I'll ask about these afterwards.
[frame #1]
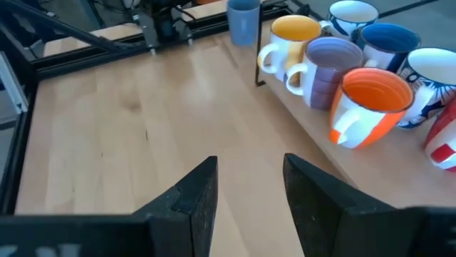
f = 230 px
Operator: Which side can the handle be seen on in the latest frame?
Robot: right
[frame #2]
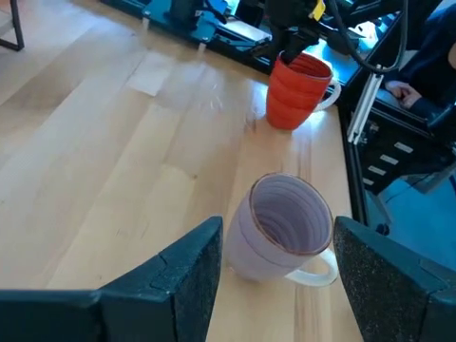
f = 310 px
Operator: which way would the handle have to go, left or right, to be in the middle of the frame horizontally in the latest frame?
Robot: left
